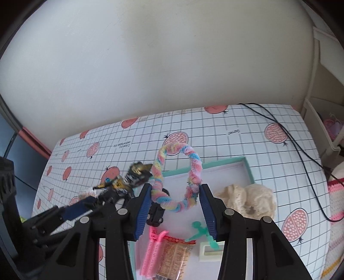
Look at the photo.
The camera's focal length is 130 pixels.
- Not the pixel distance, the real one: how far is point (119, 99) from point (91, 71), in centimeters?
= 16.5
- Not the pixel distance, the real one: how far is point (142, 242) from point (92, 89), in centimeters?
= 53.7
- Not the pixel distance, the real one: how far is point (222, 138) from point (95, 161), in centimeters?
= 39.6
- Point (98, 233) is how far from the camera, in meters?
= 0.061
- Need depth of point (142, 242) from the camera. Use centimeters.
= 21.0
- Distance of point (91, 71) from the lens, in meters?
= 0.336
